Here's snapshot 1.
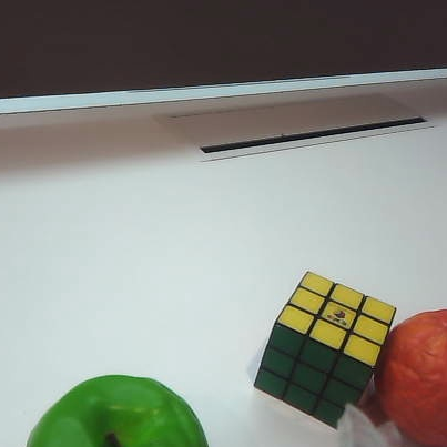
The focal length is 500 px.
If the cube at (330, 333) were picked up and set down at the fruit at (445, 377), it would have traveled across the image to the right.
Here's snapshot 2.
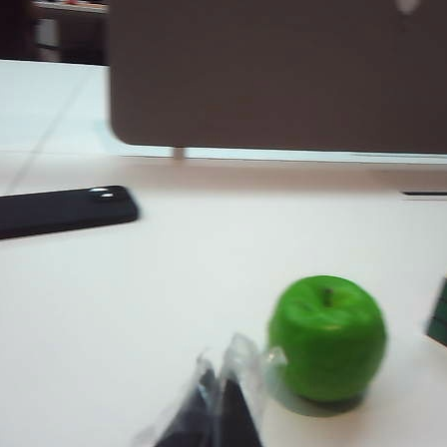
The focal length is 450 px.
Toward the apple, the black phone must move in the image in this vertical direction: down.
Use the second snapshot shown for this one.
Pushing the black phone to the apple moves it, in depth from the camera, closer
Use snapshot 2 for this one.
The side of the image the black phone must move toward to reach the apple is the right.
